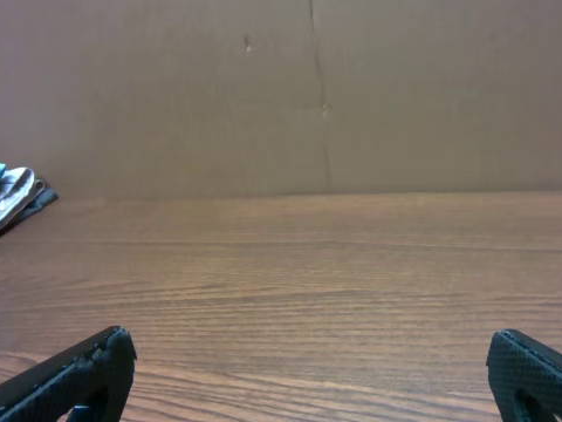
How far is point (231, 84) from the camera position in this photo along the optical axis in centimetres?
59.9

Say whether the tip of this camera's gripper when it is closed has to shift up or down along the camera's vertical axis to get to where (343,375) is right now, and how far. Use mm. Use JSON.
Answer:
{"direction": "down", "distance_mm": 100}

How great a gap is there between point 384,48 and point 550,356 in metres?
0.53

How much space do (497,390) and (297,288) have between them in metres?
0.34

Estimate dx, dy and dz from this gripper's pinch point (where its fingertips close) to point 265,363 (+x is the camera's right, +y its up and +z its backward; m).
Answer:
(-0.020, -0.098, -0.236)

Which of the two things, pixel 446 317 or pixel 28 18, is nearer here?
pixel 446 317

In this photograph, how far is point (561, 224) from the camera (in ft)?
1.49

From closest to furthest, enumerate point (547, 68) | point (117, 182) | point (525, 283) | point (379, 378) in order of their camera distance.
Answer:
1. point (379, 378)
2. point (525, 283)
3. point (547, 68)
4. point (117, 182)

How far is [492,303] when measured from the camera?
1.155ft

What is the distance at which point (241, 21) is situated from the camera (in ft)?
1.80

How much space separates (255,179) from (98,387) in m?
0.59

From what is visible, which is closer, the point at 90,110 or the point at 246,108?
the point at 246,108

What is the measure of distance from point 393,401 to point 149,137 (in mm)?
576

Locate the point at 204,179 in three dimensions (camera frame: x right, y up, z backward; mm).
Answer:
(-136, 56, -693)

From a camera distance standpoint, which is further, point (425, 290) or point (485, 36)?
point (485, 36)

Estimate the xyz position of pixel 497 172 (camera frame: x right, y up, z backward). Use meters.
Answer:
(0.334, 0.059, -0.561)

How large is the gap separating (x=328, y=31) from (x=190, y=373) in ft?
1.52

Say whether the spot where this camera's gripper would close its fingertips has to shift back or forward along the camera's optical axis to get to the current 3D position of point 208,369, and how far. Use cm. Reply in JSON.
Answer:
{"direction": "forward", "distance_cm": 24.1}

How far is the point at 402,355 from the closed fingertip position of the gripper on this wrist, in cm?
25.5

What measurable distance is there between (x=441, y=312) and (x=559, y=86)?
0.38 m

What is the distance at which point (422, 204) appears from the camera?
0.56 m

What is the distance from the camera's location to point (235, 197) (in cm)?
68.7

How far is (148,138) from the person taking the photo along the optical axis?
2.234 ft

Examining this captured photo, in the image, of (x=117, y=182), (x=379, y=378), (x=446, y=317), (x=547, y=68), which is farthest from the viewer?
(x=117, y=182)

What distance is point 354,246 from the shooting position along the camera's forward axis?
48.2 centimetres

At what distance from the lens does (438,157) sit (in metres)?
0.57

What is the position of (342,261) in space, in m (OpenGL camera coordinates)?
(0.075, -0.061, -0.456)
